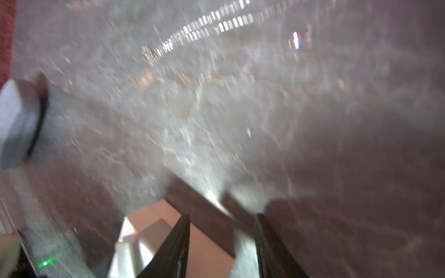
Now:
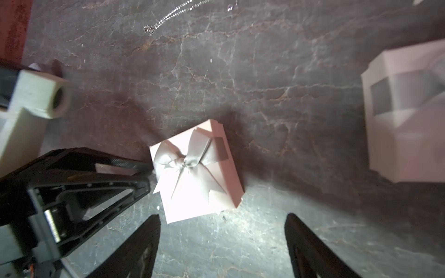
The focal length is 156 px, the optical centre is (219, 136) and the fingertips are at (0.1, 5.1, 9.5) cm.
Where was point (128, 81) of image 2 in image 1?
[121, 127]
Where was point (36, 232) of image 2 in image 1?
out of view
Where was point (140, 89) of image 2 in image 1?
[136, 144]
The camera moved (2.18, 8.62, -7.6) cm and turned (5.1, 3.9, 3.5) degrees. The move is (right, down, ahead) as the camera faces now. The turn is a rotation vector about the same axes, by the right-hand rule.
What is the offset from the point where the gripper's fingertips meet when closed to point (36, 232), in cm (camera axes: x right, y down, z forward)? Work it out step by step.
In image 1: out of view, so can't triangulate
Depth ≈ 11.4 cm
Right of the camera ≈ -13.4 cm
Down from the camera ≈ 6.6 cm
Offset = (right, down, depth) - fingertips = (-13.4, 6.6, 11.4) - (0.1, 5.1, 9.5) = (-13.5, 1.5, 1.9) cm
Would closing now pinch that exact spot? no
